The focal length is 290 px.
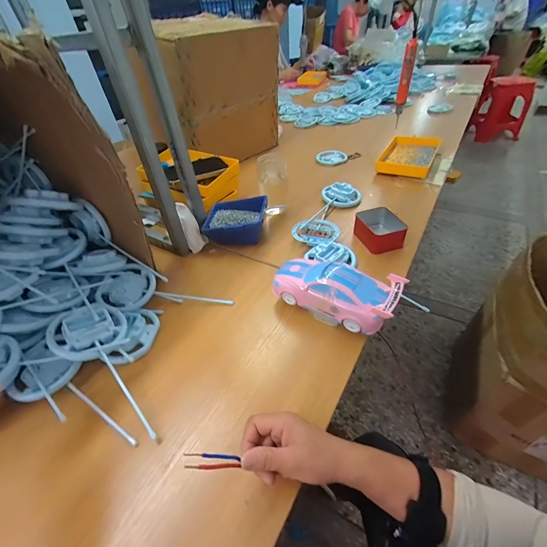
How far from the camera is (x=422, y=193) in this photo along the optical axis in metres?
0.737

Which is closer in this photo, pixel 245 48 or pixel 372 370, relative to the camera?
pixel 245 48

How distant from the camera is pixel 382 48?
1.423 metres

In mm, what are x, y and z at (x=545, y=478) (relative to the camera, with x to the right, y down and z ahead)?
(838, 631, 881)

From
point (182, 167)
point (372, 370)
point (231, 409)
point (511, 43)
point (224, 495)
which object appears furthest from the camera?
point (511, 43)

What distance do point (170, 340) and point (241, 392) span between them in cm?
16.0

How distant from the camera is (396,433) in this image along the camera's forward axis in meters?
1.030

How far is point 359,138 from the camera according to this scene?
43.51 inches

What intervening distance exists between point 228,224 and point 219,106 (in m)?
0.404

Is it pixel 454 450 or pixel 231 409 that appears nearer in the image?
pixel 231 409

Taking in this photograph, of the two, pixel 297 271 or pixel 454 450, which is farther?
pixel 454 450

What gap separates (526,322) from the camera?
0.663 m

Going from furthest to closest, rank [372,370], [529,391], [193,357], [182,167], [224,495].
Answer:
1. [372,370]
2. [529,391]
3. [182,167]
4. [193,357]
5. [224,495]

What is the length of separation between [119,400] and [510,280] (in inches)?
34.30

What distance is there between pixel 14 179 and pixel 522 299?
1.108 meters

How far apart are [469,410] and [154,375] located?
0.983 m

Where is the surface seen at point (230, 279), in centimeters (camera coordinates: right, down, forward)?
(-8.7, 1.2, 58.1)

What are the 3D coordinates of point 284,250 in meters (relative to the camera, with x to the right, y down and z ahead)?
(0.024, -0.052, 0.640)

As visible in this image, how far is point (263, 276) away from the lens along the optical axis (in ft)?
1.866

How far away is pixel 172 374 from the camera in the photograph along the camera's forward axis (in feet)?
1.491

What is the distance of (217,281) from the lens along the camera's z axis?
0.598m

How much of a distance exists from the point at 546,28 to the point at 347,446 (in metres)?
1.722

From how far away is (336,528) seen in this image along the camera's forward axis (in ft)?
2.819
